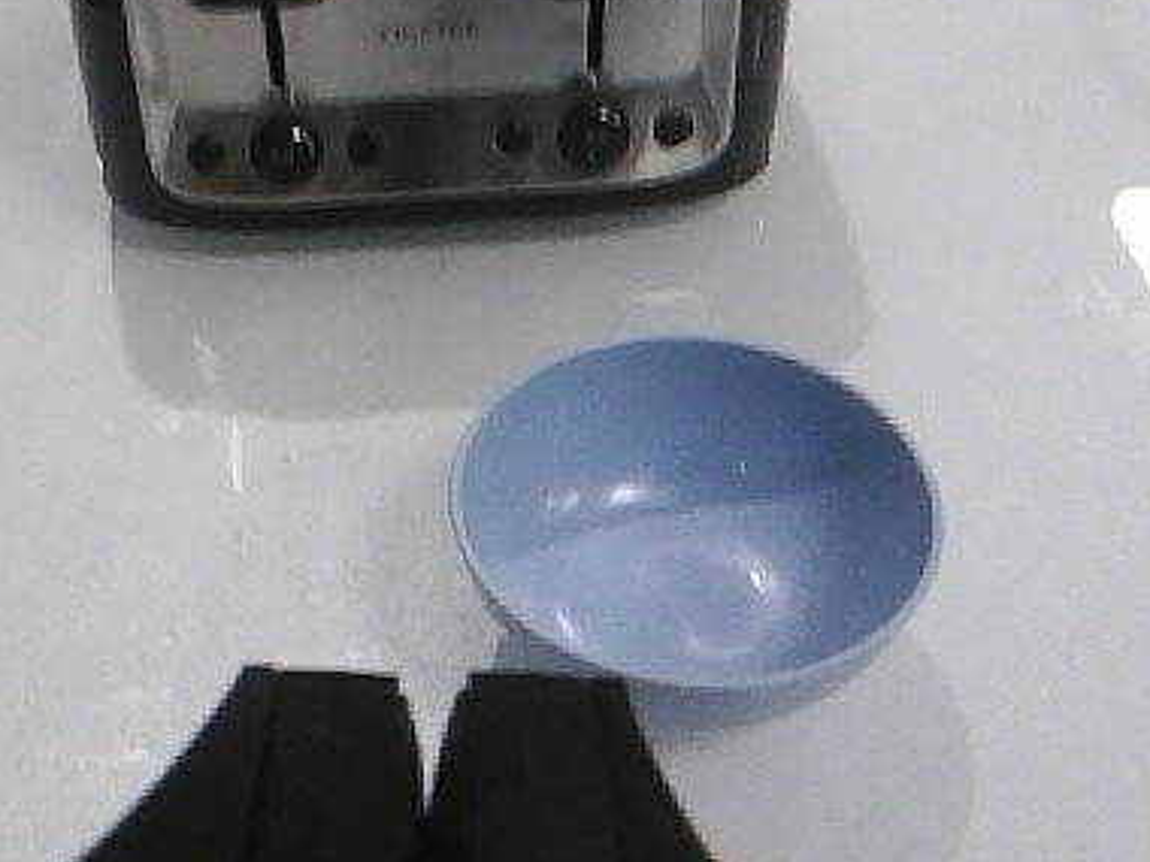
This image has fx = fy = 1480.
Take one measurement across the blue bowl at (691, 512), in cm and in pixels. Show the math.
Real size ≈ 13.4 cm
Edges: (452, 478), (937, 547)
Size in pixels = √((937 − 452)² + (547 − 478)²) = 490 px
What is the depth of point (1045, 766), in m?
0.413
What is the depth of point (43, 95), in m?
0.680
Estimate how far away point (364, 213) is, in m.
0.577
